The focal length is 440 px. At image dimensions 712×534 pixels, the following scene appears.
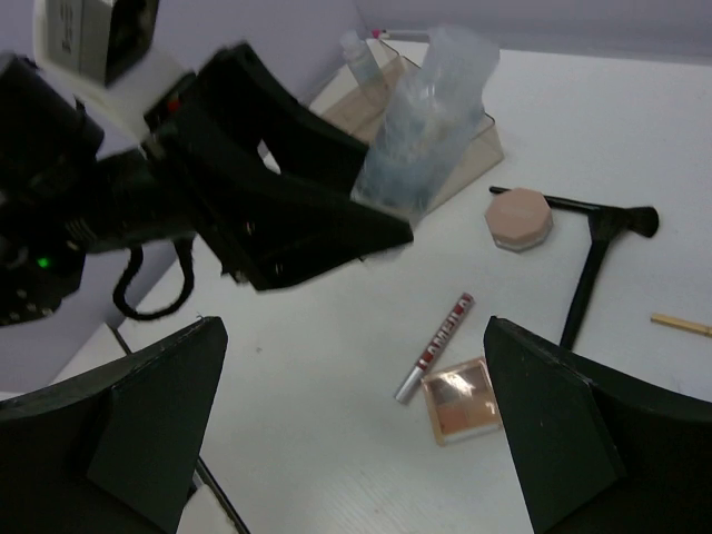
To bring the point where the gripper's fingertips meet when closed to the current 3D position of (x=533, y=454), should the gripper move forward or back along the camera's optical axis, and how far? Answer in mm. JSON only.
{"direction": "back", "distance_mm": 41}

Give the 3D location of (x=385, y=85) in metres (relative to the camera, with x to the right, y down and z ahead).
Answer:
(0.052, -0.281, 0.681)

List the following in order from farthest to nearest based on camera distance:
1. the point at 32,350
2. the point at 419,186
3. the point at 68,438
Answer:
the point at 32,350, the point at 419,186, the point at 68,438

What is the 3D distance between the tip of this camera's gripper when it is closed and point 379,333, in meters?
0.351

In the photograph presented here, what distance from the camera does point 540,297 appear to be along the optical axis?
1.419 feet

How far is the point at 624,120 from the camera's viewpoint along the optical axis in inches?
19.43

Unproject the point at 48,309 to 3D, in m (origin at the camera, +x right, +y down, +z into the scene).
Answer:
(-0.183, 0.027, 0.261)

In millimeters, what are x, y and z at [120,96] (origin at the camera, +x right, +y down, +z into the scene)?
(-97, -71, 182)

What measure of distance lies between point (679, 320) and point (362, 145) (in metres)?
0.318

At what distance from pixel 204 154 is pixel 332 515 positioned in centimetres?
37.0

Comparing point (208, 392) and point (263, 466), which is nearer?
point (208, 392)

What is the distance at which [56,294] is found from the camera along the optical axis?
0.254m

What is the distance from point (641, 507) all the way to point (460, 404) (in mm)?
359

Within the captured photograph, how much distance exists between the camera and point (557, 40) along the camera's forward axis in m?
0.625

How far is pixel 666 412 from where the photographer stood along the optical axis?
0.068 meters

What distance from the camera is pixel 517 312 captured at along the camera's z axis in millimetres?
436

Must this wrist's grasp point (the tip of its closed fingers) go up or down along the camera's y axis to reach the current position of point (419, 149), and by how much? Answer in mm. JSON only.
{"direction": "up", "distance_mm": 69}

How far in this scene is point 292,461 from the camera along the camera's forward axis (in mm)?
462

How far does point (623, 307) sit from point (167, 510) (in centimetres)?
41.1

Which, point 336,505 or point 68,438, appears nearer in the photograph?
point 68,438

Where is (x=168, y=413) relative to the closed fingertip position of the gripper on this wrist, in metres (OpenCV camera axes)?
(-0.044, 0.015, -0.045)

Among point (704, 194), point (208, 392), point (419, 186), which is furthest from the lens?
point (704, 194)

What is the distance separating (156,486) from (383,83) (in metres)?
0.676

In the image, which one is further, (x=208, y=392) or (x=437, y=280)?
(x=437, y=280)

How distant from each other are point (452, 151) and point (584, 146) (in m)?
0.398

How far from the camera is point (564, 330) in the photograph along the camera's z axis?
1.307 feet

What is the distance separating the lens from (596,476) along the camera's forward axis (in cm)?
7.9
